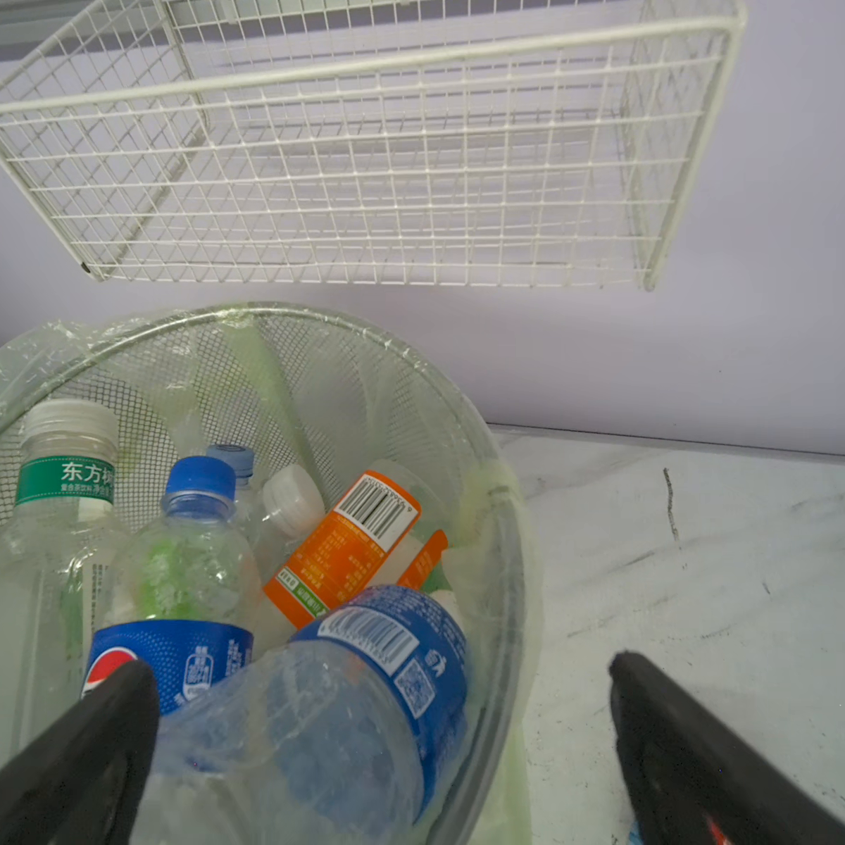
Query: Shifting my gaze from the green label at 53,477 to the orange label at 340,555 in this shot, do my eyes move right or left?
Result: right
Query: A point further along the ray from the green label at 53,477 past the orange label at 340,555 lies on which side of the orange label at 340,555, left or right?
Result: right
